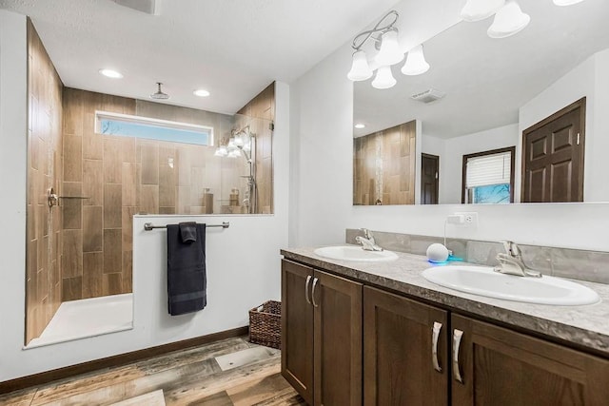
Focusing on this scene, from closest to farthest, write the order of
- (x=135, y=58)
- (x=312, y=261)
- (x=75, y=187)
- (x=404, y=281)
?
1. (x=404, y=281)
2. (x=312, y=261)
3. (x=135, y=58)
4. (x=75, y=187)

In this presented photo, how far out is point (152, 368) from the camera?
205cm

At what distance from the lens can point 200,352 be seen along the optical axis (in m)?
2.29

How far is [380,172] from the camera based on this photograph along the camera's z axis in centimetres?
194

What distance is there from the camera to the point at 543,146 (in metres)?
1.21

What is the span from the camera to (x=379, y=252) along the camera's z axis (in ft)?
5.62

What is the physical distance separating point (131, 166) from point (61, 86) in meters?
1.17

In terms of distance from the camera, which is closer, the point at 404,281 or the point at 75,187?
the point at 404,281

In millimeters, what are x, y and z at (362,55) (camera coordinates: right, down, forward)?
(361, -925, 1850)

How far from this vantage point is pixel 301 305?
160cm

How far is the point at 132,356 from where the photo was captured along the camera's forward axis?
7.05 feet

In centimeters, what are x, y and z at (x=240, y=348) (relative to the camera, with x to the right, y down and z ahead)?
(-51, 116, 235)

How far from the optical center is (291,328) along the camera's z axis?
1.69 m

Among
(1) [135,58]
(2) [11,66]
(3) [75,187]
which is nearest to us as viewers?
(2) [11,66]

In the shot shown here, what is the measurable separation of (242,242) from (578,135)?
228 centimetres

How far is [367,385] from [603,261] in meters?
0.95

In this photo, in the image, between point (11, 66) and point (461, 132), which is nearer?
point (461, 132)

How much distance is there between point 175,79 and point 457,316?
286 centimetres

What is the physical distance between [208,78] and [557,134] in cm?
257

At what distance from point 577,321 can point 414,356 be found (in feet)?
1.55

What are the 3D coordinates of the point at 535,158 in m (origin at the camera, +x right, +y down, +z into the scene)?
(0.97, -0.19, 1.24)

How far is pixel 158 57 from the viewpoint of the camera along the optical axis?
233 cm

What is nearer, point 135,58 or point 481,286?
point 481,286
